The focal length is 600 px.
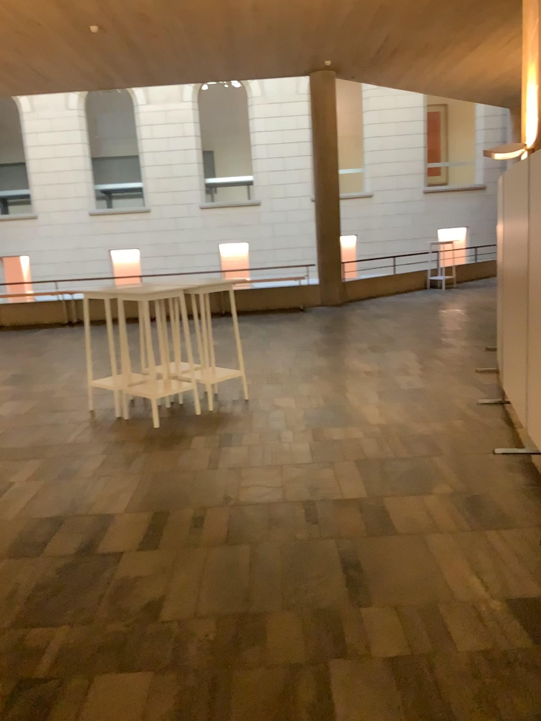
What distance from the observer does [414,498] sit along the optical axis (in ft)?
11.3

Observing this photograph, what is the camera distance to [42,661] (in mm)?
2281

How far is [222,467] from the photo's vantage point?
410cm

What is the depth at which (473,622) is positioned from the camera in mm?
2350

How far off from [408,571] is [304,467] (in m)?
1.38

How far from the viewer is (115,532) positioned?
10.7ft

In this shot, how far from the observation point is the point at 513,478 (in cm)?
361

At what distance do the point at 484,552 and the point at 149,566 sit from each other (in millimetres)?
1600

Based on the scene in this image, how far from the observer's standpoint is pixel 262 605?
2.54 metres

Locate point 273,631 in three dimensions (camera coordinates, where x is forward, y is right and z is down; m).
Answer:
(2.38, 0.02, 1.10)

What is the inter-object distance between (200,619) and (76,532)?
1131mm

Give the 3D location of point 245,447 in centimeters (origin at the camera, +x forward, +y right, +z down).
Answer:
(446, -18, 71)

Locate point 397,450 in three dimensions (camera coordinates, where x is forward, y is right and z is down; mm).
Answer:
(4211, 896, 687)

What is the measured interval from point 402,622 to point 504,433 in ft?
7.67

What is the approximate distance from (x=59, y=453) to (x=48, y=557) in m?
1.60

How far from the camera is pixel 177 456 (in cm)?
436

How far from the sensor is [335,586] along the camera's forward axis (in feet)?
8.69
